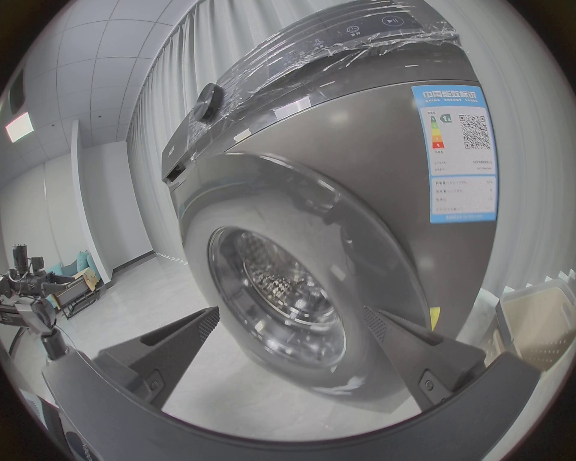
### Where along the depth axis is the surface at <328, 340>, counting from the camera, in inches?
roughly 11.0 inches

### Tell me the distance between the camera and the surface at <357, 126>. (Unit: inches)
roughly 4.3 inches

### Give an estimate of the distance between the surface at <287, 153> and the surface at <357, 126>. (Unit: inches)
roughly 2.9 inches

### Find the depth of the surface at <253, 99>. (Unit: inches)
roughly 5.4 inches

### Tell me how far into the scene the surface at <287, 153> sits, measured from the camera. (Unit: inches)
roughly 6.0 inches

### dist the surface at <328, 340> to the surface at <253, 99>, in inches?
roughly 16.4 inches

